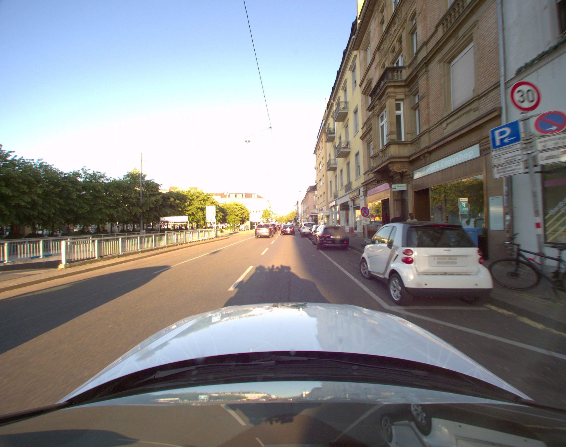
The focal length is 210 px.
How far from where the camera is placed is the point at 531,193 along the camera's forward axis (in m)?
5.50

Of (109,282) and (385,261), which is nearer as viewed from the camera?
(385,261)

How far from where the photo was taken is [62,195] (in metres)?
18.9

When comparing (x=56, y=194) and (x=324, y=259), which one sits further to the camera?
(x=56, y=194)

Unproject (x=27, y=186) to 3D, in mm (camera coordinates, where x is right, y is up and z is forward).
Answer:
(-19986, 2751, 16325)

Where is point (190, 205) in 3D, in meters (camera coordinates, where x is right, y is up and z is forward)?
(-15.77, 2.64, 34.69)

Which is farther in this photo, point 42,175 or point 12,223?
point 42,175

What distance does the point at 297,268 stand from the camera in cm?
740

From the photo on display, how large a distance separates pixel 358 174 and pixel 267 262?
14.6m

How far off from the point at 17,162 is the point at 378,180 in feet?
86.3

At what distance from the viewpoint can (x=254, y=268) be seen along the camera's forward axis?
740 cm

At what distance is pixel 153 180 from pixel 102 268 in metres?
22.9

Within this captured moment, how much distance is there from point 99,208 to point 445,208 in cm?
2975

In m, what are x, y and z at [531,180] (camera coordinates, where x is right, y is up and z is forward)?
(6.34, 1.06, 5.50)

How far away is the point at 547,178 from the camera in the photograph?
5335 millimetres

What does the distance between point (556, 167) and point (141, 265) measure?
14.1 meters

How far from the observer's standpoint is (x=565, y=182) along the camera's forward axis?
4.82 m

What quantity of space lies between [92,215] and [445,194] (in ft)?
98.2

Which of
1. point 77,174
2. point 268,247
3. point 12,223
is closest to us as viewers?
point 268,247

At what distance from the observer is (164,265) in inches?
345

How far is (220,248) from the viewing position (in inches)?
564

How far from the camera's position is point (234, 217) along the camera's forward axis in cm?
4781

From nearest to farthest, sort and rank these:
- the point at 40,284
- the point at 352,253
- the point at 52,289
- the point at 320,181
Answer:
the point at 52,289, the point at 40,284, the point at 352,253, the point at 320,181
